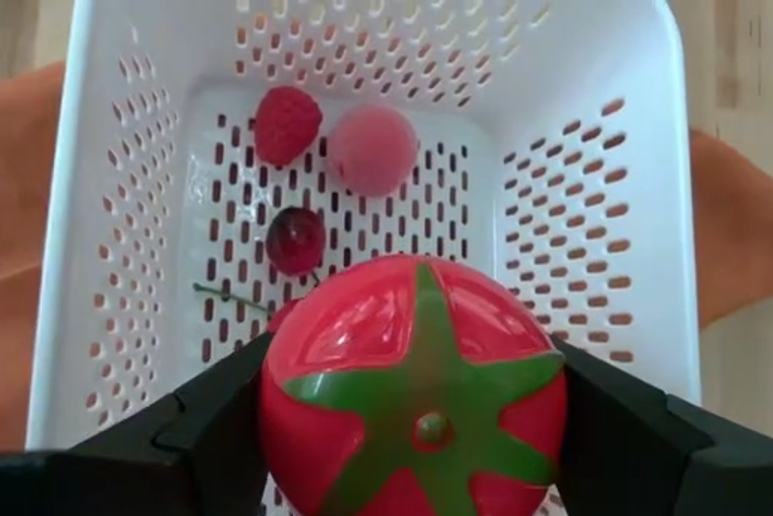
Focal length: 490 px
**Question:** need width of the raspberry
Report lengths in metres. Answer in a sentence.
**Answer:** A grasp on the raspberry requires a jaw opening of about 0.02 m.

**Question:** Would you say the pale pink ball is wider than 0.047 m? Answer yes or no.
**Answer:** no

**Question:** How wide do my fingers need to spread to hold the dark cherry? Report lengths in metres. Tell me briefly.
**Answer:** The estimated width of the dark cherry is 0.02 m.

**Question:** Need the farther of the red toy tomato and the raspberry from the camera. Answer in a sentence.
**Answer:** Of the red toy tomato and the raspberry, the one with the larger depth is the raspberry.

